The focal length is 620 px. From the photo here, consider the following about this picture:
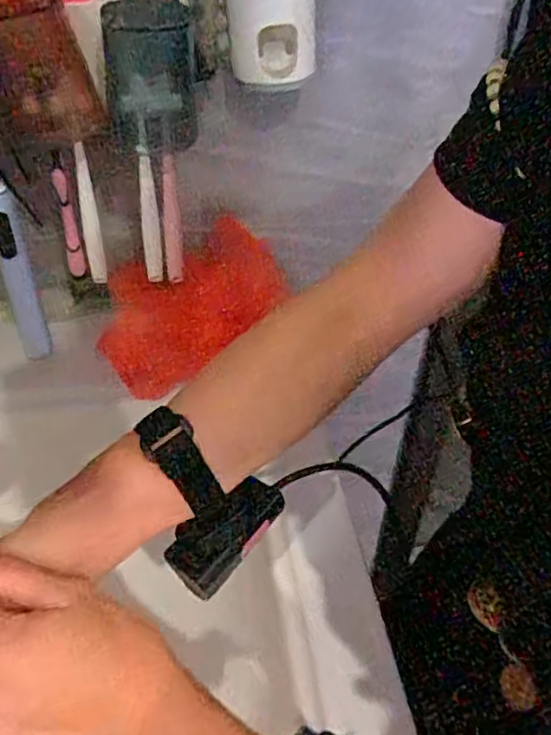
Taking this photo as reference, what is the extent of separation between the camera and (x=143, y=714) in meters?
0.264

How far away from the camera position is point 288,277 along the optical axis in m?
0.686

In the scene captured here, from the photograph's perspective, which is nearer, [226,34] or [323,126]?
[226,34]

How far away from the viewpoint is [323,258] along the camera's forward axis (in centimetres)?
68.6

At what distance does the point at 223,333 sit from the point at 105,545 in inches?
15.60

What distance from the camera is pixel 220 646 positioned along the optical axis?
19.57 inches

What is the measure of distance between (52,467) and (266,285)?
29.1cm

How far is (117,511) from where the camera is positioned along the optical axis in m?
0.322

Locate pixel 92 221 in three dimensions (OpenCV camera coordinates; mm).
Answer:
(-154, -123, 507)

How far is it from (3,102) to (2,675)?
14.85 inches

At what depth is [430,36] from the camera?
1.866ft

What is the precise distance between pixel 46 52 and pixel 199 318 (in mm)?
320

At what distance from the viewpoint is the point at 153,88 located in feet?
1.585

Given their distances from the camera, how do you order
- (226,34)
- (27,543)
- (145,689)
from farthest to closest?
(226,34), (27,543), (145,689)

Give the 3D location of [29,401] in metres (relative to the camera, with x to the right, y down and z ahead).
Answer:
(-0.229, 0.032, 0.571)

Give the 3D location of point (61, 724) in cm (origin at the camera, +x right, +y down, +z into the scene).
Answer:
(-9.1, 15.0, 26.7)

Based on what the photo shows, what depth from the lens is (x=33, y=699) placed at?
10.38 inches

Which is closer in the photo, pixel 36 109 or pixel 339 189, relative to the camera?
pixel 36 109

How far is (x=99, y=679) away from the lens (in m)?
0.268

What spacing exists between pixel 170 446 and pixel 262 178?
363 millimetres

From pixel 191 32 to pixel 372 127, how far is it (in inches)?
8.42

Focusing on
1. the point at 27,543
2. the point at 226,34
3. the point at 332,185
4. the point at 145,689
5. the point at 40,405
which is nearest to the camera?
the point at 145,689

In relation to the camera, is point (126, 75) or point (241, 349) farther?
point (126, 75)
